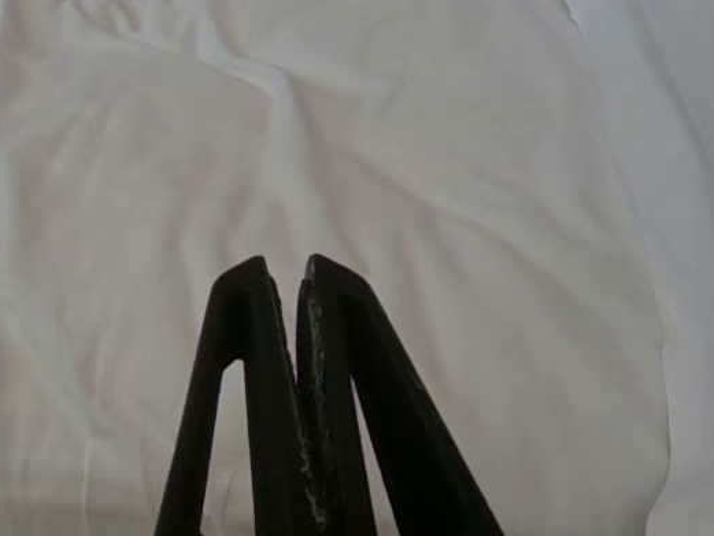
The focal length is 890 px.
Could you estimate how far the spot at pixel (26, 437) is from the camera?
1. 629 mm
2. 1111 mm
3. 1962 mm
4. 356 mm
4
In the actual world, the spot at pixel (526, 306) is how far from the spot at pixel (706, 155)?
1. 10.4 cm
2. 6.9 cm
1
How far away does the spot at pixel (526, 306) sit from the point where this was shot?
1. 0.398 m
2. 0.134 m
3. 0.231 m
1
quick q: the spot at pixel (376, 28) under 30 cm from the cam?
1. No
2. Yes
1
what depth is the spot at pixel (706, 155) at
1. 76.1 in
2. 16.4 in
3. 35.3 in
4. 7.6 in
2
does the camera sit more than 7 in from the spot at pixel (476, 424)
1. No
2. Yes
2
